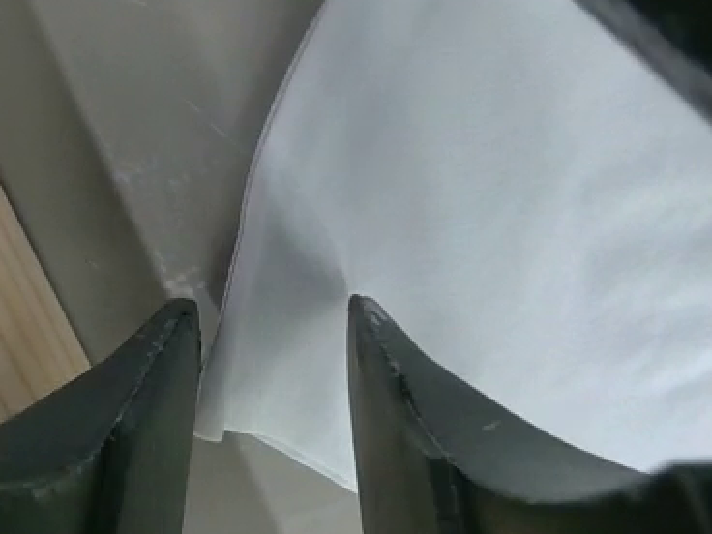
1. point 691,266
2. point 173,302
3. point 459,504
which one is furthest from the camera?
point 691,266

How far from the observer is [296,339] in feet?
0.543

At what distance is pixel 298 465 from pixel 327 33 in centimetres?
9.6

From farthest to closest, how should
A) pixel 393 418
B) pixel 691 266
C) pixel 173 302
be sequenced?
pixel 691 266 > pixel 173 302 > pixel 393 418

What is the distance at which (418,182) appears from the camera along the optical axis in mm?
156

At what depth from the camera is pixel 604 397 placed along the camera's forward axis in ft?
0.566

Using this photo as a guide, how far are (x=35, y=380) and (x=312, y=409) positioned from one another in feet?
0.199

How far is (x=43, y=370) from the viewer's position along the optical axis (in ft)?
0.473

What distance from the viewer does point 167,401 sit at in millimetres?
106

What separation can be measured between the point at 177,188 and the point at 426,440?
0.302ft

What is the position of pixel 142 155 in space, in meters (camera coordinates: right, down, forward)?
(-0.045, -0.023, 0.152)

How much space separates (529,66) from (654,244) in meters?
0.045

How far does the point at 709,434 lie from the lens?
17.6 cm

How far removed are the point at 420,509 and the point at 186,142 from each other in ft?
0.325

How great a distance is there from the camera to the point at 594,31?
5.87 inches

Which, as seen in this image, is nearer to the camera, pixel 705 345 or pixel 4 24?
pixel 4 24

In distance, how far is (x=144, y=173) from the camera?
0.504 ft

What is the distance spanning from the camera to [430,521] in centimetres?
7.1

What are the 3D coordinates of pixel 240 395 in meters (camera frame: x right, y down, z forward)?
(-0.026, 0.029, 0.169)

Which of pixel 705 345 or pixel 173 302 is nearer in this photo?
pixel 173 302

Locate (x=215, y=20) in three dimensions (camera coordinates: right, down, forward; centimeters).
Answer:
(-2.8, -4.9, 14.5)

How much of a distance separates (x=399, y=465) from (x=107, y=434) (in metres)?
0.033
